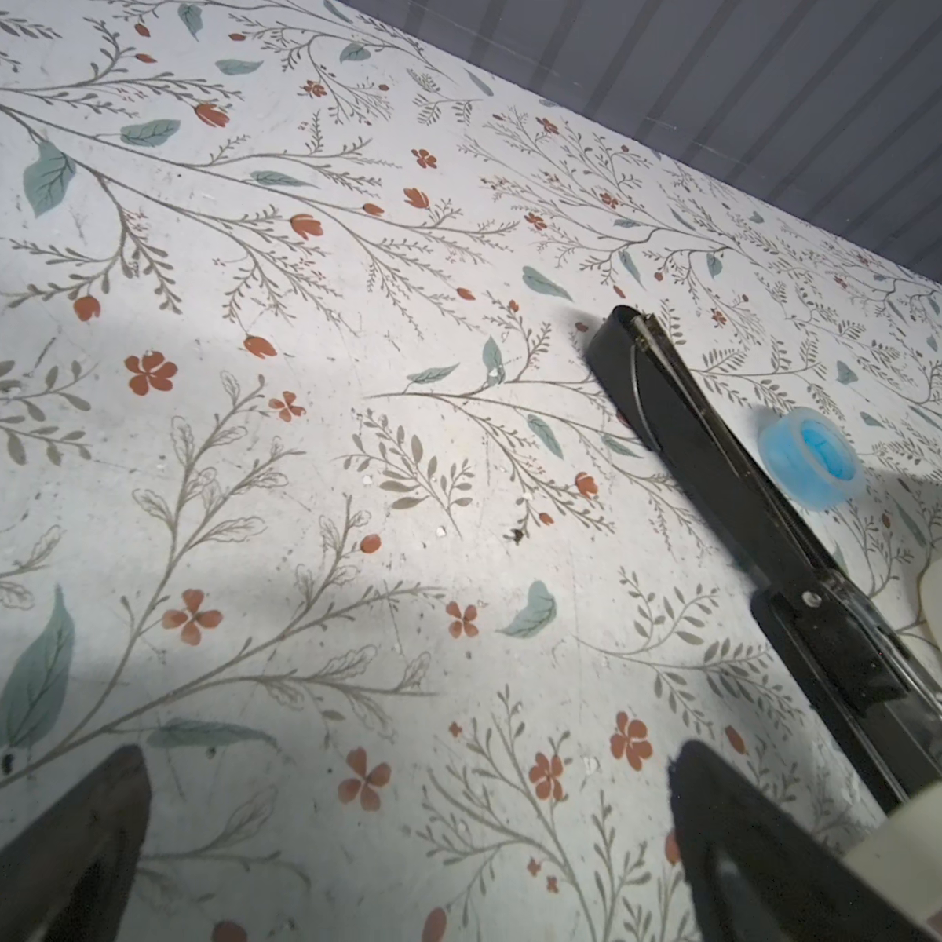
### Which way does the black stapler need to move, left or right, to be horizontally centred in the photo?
left

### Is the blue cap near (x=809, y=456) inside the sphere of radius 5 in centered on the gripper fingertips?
no

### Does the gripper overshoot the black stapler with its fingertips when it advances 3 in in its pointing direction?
no

